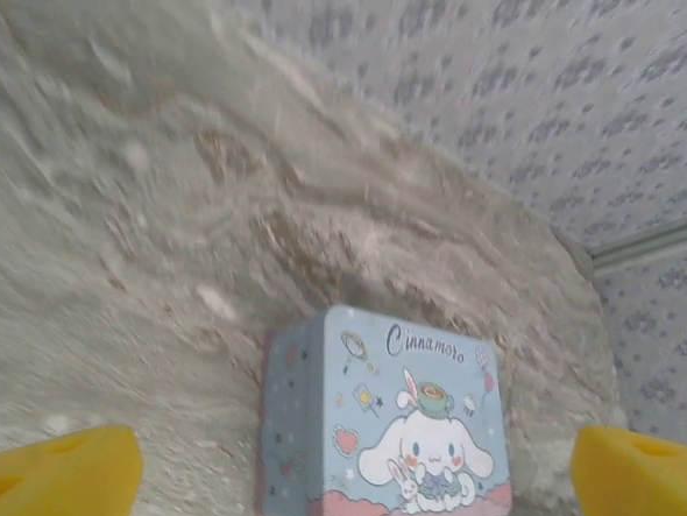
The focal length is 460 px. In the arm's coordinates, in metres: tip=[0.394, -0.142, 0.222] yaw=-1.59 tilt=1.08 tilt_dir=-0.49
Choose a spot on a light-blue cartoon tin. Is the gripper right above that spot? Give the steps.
Light-blue cartoon tin: at (382, 436)
Going straight down, the gripper lands at: (96, 481)
Error right in the image ≈ 0.133 m
Error up in the image ≈ 0.027 m
Image right, in the arm's axes = (cos(yaw), sin(yaw)) = (cos(-1.59), sin(-1.59)) = (-0.019, -1.000)
Image up, in the arm's axes = (-sin(yaw), cos(yaw)) = (1.000, -0.019)
Move = error right × image right + error up × image up = 0.133 × (-0.019, -1.000) + 0.027 × (1.000, -0.019) = (0.024, -0.134) m
New position = tip + move = (0.394, -0.142) + (0.024, -0.134) = (0.418, -0.276) m
Length of the move = √(0.024² + (-0.134)²) = 0.136 m
Lined up (within 0.02 m)? 0.136 ≥ 0.02, so no
